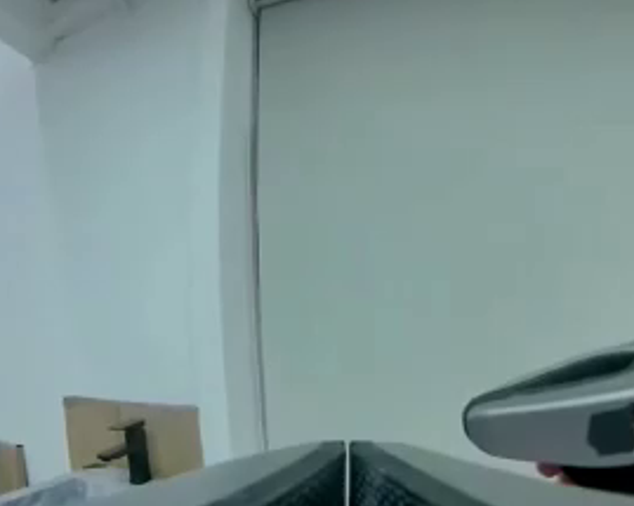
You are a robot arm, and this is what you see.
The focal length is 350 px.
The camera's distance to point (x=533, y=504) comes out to 57 mm.
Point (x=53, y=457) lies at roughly 1077 mm from the camera.
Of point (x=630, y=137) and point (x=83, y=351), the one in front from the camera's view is point (x=630, y=137).
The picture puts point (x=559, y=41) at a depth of 974 mm.
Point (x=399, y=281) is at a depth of 996 mm.
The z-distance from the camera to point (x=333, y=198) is 1107 mm.
